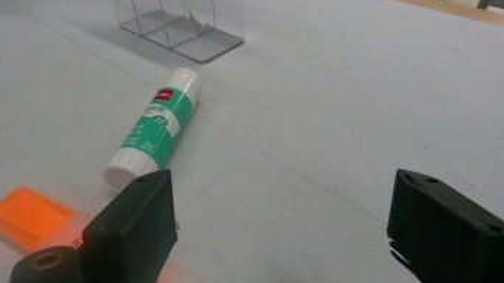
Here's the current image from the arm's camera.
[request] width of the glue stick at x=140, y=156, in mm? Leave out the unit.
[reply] 23
